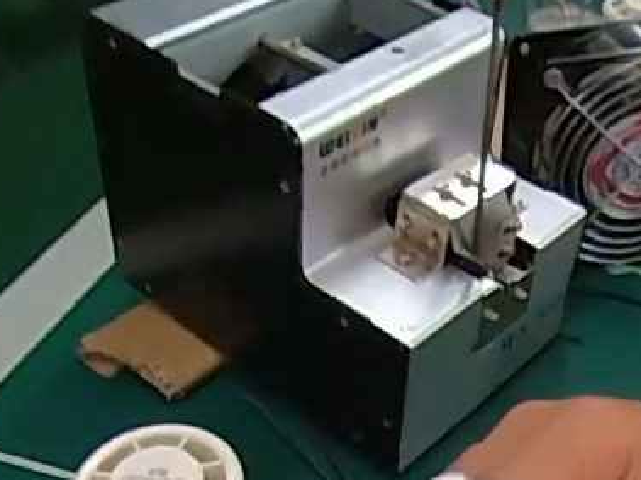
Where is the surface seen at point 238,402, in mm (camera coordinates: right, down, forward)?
(-37, 73, 434)

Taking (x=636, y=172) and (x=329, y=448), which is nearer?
(x=329, y=448)

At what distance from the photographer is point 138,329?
0.458m

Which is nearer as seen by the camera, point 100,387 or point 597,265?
point 100,387

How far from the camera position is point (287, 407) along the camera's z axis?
0.428 metres

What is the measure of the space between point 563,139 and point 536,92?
0.101 feet

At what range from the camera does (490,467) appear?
0.833 feet

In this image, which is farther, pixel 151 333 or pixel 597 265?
pixel 597 265

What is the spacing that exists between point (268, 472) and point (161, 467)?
0.077 meters

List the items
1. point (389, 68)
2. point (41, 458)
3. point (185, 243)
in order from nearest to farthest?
point (389, 68), point (41, 458), point (185, 243)

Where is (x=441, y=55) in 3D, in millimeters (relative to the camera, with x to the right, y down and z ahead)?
(48, -73, 387)

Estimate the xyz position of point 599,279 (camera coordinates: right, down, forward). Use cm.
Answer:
(14.7, 2.0, 50.3)

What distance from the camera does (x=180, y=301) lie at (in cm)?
48.9

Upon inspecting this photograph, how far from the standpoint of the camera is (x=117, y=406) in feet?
1.463

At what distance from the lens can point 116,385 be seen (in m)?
0.453

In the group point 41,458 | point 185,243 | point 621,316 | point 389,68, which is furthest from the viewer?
point 185,243

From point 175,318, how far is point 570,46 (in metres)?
0.231

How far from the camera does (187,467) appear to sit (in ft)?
1.090

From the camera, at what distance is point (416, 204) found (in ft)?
1.262

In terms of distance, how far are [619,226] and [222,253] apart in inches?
8.41

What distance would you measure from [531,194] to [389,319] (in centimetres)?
10.5

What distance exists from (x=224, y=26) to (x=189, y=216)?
159mm

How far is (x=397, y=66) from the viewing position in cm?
37.4
